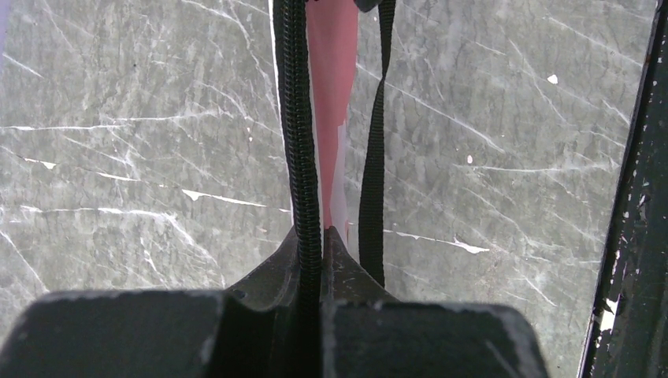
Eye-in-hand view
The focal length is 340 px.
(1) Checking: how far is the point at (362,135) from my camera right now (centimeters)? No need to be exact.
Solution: 35 cm.
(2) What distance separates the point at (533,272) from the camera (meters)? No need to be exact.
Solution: 0.32 m.
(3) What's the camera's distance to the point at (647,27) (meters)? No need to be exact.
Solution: 0.31 m.
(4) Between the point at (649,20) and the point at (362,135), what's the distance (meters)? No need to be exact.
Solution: 0.28 m.
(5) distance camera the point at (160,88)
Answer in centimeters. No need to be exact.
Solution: 39 cm.
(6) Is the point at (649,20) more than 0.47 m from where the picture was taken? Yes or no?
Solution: No.
